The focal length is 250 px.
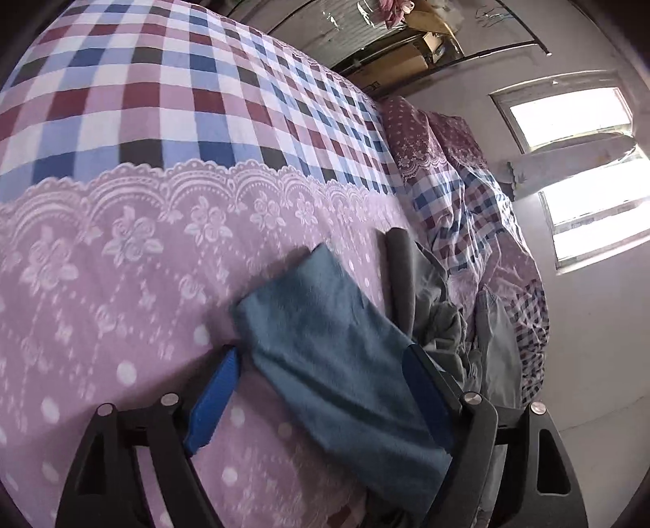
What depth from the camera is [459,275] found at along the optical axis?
48.5 cm

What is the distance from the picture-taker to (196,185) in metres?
0.11

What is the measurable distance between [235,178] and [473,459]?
0.529ft

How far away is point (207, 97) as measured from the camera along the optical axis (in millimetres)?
120

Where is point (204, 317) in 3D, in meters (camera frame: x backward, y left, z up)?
(-0.099, 0.050, -0.015)

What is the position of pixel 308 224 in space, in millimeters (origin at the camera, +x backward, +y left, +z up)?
(-174, 8, 40)

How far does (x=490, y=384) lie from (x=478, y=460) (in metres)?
0.71

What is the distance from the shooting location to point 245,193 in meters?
0.13

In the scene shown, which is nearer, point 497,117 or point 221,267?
point 221,267

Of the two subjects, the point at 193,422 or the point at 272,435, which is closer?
the point at 193,422

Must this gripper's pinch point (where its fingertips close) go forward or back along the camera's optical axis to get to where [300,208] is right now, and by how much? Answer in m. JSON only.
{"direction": "forward", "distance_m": 0.039}

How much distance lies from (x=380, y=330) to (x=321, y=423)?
0.269 ft

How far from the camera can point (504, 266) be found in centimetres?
61.7

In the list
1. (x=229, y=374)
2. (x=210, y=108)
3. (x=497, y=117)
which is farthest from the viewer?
(x=497, y=117)

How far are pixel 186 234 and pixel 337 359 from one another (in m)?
0.11

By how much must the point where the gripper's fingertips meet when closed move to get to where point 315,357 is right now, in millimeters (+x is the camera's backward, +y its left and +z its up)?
(-6, 2, -8)

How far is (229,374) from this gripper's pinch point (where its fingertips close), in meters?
0.05

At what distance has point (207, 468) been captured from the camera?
0.254 ft

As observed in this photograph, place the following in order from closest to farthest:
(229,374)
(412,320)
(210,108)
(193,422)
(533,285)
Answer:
(193,422), (229,374), (210,108), (412,320), (533,285)

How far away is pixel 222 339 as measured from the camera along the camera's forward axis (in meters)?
0.10

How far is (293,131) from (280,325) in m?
0.17

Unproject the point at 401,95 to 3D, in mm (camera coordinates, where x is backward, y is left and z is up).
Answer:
(-935, -402, 923)

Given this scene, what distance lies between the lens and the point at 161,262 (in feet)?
0.29

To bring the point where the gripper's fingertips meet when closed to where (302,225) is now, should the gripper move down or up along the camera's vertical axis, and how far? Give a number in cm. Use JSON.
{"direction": "up", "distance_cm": 7.3}

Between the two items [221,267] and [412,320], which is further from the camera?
[412,320]

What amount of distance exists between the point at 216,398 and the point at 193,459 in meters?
0.04

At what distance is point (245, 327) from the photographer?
0.365ft
